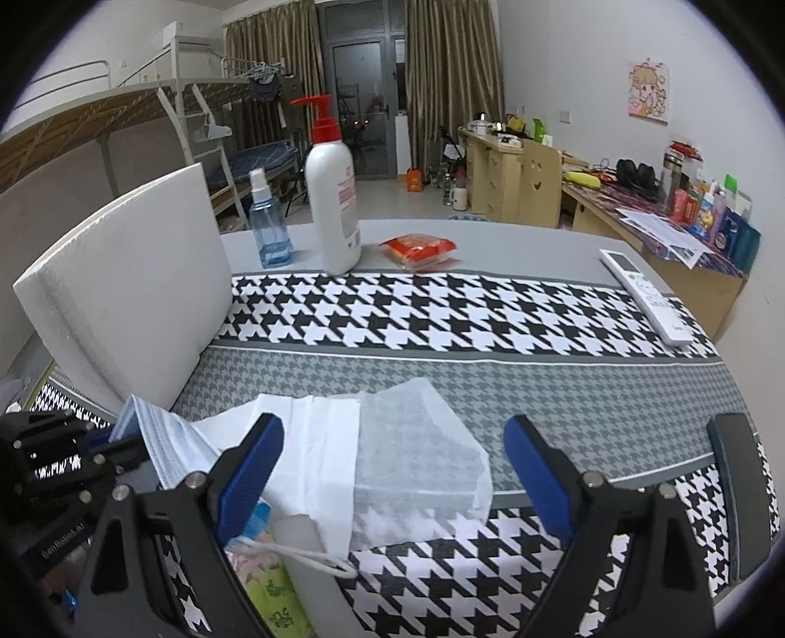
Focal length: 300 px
Operator: Please tell me how long the red snack pack near (412, 251) is.
Robot: Probably 7.6 centimetres.
Operator: depth of the red snack pack near (412, 251)
Robot: It's about 32.2 centimetres away.
